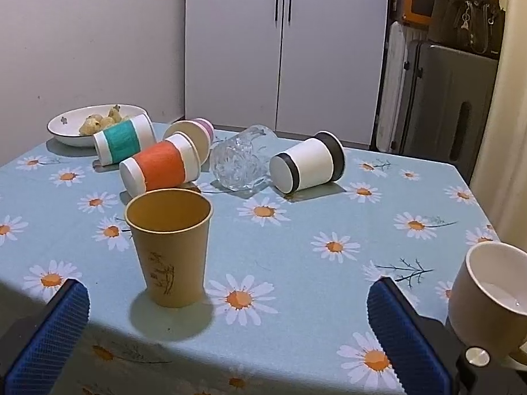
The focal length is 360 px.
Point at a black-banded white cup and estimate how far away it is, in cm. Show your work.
Pixel: (315, 161)
Edges: (269, 172), (343, 151)
Apparent size = sqrt((343 - 269)^2 + (172 - 151)^2) = 77 px
True size: about 10.9 cm
Distance from the camera = focal length * true size / apparent size = 360 * 10.9 / 77 = 51.0 cm
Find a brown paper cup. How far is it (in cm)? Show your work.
Pixel: (170, 221)
Edges: (161, 189), (195, 301)
Apparent size = sqrt((195 - 161)^2 + (301 - 189)^2) = 117 px
True size: about 10.2 cm
Distance from the camera = focal length * true size / apparent size = 360 * 10.2 / 117 = 31.4 cm
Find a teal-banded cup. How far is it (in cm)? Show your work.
Pixel: (122, 140)
Edges: (97, 152), (152, 127)
Apparent size = sqrt((152 - 97)^2 + (152 - 127)^2) = 60 px
True size: about 9.5 cm
Distance from the camera = focal length * true size / apparent size = 360 * 9.5 / 60 = 57.0 cm
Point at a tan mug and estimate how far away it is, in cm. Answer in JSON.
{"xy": [504, 294], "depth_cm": 25.7}
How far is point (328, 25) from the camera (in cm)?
150.2
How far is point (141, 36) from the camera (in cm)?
138.8
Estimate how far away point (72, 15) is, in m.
0.963
